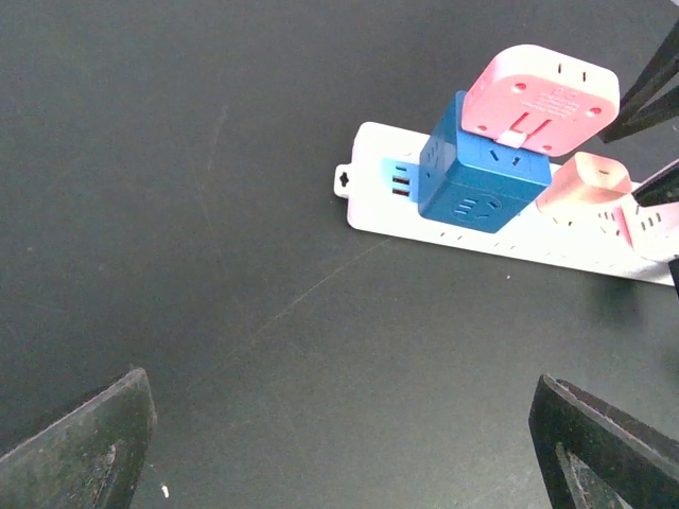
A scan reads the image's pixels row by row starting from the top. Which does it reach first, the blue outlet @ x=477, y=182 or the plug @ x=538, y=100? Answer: The plug.
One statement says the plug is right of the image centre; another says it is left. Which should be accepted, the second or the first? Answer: The first.
